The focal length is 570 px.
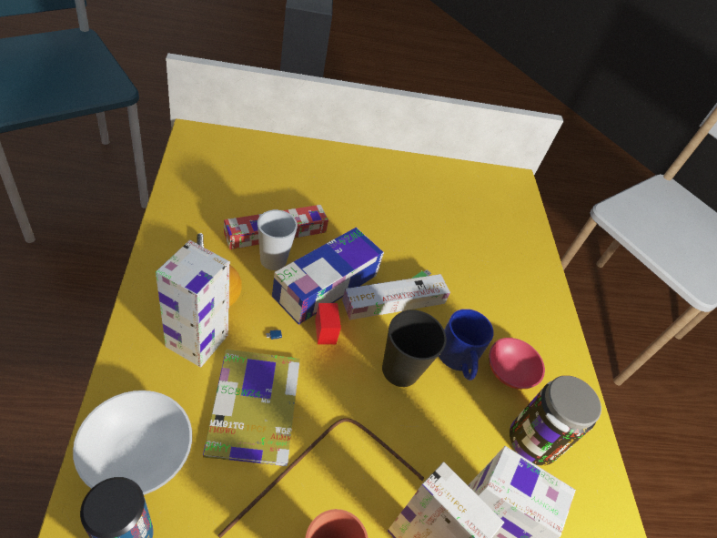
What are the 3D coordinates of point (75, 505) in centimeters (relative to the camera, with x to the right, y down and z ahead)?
(-36.2, 30.2, 73.5)

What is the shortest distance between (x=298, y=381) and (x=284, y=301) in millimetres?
143

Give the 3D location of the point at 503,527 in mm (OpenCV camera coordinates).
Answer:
(183, 326, 726)

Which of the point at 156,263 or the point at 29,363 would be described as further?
the point at 29,363

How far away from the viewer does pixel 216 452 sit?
0.80 meters

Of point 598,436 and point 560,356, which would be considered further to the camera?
point 560,356

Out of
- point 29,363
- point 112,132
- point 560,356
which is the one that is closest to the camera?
point 560,356

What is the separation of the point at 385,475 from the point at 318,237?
1.539 ft

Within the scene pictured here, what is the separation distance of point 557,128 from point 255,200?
0.69m

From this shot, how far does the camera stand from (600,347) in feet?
6.61

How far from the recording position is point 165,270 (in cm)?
76.3

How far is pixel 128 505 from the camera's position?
0.63m

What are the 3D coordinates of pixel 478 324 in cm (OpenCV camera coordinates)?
(20.3, 9.4, 97.8)

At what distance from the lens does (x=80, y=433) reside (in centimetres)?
75.4

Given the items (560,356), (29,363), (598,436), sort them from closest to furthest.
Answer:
(598,436)
(560,356)
(29,363)

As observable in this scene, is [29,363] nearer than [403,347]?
No

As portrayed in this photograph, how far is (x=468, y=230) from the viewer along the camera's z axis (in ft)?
3.94

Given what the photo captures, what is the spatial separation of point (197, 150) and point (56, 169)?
1.16 metres

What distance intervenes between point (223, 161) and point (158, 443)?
2.012 feet

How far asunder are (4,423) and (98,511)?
1075mm

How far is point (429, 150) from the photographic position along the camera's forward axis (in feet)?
4.37

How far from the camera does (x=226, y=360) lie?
0.90 meters

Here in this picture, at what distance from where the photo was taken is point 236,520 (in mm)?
754
